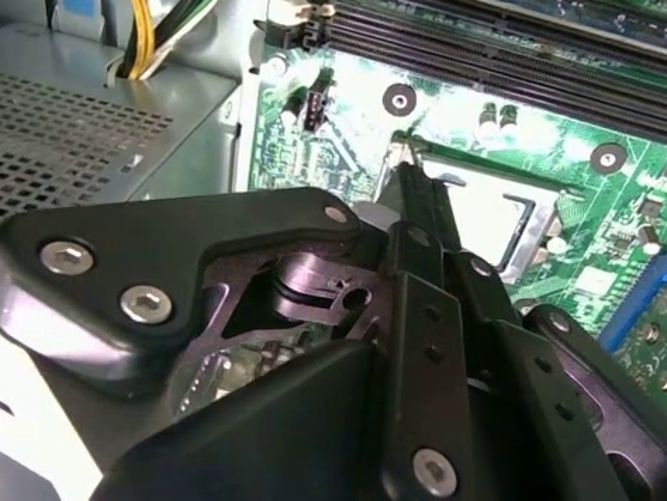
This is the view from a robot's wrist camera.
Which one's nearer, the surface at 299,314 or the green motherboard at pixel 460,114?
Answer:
The surface at 299,314 is closer.
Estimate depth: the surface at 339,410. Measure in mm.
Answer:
Looks like 75 mm.
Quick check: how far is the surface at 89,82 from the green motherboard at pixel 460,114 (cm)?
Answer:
That's roughly 12.4 cm.
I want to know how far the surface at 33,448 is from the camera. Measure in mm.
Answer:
Close to 72 mm.
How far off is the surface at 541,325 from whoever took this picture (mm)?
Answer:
I'd estimate 114 mm.
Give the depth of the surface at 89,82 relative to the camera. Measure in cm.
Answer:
18.6 cm or so.
